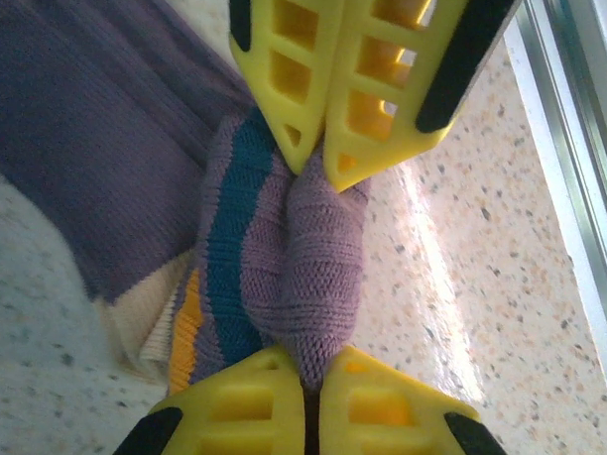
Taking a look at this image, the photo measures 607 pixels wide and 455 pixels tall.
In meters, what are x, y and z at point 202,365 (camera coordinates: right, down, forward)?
(-0.025, 0.034, 0.096)

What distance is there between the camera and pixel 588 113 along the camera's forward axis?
16.1 centimetres

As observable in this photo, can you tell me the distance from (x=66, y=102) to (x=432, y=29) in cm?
12.2

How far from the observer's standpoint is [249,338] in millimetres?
91

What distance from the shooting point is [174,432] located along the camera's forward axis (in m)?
0.06

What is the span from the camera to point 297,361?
7.8cm

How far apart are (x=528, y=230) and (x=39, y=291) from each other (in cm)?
17.9

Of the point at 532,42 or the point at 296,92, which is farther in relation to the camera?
the point at 532,42

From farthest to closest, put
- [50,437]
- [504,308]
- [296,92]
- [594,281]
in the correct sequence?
[594,281], [504,308], [50,437], [296,92]

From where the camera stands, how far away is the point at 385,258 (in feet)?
0.47

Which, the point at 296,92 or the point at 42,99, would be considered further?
the point at 42,99

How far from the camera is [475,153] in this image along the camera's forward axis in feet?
0.49

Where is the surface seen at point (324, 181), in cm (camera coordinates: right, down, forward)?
(0.5, -1.1, 9.3)

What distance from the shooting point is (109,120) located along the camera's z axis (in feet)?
0.43

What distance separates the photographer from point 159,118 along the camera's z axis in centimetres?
13.1

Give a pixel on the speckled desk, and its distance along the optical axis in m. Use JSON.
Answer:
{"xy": [465, 288], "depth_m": 0.146}

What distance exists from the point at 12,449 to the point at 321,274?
0.12 meters

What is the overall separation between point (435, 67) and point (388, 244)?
85mm
